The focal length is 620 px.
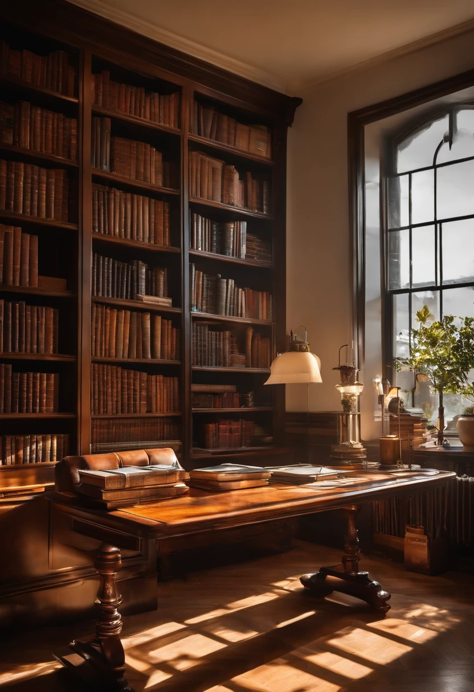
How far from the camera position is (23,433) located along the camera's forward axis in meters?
3.73

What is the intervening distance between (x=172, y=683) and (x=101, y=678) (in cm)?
29

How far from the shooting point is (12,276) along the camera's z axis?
3.45m

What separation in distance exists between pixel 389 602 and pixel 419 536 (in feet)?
2.15

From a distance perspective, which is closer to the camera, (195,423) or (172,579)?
(172,579)

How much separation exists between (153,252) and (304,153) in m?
1.60

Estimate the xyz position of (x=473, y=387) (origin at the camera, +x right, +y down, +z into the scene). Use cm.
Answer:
(152, 27, 399)

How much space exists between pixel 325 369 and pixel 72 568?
2.42 m

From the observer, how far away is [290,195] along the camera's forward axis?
16.5 ft

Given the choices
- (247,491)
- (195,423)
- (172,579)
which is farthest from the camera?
(195,423)

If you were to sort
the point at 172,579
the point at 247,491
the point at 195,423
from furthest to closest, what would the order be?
1. the point at 195,423
2. the point at 172,579
3. the point at 247,491

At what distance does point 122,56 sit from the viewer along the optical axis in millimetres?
3918

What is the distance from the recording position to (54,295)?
3598 millimetres

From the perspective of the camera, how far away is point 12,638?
2.89 m

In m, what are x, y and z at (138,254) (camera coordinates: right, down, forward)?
(-0.68, -0.64, 4.27)

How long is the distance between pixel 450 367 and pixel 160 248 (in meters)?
2.05

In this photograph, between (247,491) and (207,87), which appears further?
(207,87)

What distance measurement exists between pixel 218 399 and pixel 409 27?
111 inches

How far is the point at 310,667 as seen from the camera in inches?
103

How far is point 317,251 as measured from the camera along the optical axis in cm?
484

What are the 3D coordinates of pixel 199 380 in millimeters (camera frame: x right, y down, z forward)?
(-286, 260, 4672)

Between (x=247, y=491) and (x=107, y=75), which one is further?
(x=107, y=75)

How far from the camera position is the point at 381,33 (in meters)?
4.18
